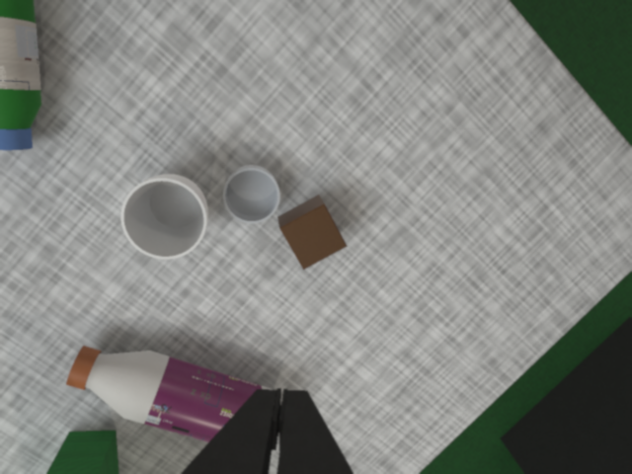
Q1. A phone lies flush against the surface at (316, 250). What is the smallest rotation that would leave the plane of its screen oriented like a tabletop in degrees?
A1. 0

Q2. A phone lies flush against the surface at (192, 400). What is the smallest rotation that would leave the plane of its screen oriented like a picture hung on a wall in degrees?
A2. 57

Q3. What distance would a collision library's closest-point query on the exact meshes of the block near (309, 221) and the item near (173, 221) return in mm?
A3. 50

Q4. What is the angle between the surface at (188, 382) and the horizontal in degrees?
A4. 58

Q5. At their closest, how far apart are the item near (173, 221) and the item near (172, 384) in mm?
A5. 87

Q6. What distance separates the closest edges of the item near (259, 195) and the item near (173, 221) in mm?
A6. 12

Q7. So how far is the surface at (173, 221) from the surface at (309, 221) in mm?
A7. 104

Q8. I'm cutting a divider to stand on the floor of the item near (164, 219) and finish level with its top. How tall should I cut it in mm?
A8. 49

